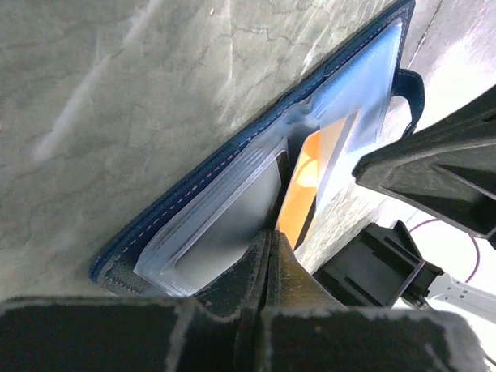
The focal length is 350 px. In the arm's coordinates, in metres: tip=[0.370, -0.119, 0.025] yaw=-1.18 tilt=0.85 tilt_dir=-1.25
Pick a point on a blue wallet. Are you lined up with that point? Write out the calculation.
Blue wallet: at (337, 92)
Spot straight below the gripper: (259, 226)
Offset right in the picture ~ 0.050 m
Offset up in the picture ~ 0.041 m
Picture right, in the arm's axes = (cos(yaw), sin(yaw)) = (cos(-1.18), sin(-1.18)) = (0.381, -0.925)
Picture up, in the arm's axes = (-sin(yaw), cos(yaw)) = (0.925, 0.381)
Move = offset right * picture right + offset up * picture up = 0.050 * (0.381, -0.925) + 0.041 * (0.925, 0.381) = (0.057, -0.031) m
Goal = tip + move = (0.370, -0.119) + (0.057, -0.031) = (0.427, -0.150) m
Distance to move = sqrt(0.057**2 + (-0.031)**2) = 0.065 m
Lined up (within 0.02 m)? 0.065 >= 0.02, so no
